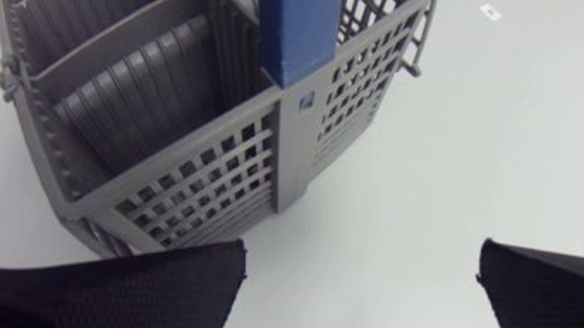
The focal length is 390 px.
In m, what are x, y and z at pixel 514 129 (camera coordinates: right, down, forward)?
(0.153, -0.023, 0.238)

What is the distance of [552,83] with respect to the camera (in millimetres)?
259

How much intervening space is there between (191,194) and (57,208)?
0.049 m

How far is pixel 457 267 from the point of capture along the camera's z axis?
7.82 inches

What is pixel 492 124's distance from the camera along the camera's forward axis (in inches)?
9.41

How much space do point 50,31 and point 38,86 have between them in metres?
0.053

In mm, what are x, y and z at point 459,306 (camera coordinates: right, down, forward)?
(88, 80, 189)

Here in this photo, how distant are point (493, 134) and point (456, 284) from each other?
0.349 ft

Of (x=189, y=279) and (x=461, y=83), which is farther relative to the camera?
(x=461, y=83)

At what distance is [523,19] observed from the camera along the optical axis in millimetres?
289

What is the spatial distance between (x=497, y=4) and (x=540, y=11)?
5.3 centimetres

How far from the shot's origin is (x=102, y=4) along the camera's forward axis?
0.161m

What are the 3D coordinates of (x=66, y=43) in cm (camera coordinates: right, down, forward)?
(-11.4, -5.6, 16.3)

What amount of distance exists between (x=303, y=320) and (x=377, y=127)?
12.1 cm

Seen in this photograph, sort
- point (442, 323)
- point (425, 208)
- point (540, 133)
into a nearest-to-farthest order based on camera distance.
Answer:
point (442, 323) < point (425, 208) < point (540, 133)

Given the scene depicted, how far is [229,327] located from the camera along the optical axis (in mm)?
184

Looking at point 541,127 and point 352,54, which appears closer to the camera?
point 352,54

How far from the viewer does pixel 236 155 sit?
0.405ft

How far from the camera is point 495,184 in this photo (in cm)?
22.0

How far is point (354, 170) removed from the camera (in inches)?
8.71

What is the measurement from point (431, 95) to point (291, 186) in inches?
4.97

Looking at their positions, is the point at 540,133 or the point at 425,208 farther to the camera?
the point at 540,133

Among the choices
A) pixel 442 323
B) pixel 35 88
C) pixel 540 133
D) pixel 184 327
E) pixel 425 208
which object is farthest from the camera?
pixel 540 133
